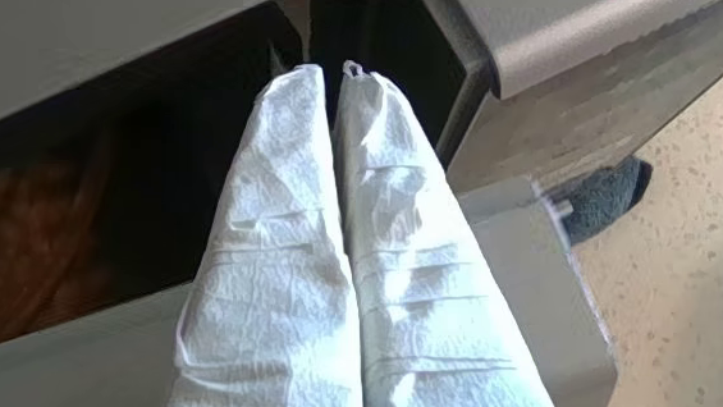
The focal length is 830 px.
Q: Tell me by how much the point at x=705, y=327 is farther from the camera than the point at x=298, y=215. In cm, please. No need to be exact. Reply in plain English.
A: From the viewpoint, the point at x=705, y=327 is farther than the point at x=298, y=215 by approximately 32 centimetres.
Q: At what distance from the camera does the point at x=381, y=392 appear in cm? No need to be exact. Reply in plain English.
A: Measured from the camera, the point at x=381, y=392 is 9 centimetres away.
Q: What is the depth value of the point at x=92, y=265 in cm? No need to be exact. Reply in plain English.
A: From the viewpoint of this photo, the point at x=92, y=265 is 36 centimetres away.
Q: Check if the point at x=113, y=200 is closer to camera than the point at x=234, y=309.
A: No.
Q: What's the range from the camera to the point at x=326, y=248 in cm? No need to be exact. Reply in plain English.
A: The point at x=326, y=248 lies at roughly 10 centimetres from the camera.
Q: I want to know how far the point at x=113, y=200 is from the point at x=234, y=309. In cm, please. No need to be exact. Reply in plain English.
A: distance from the point at x=113, y=200 to the point at x=234, y=309 is roughly 29 centimetres
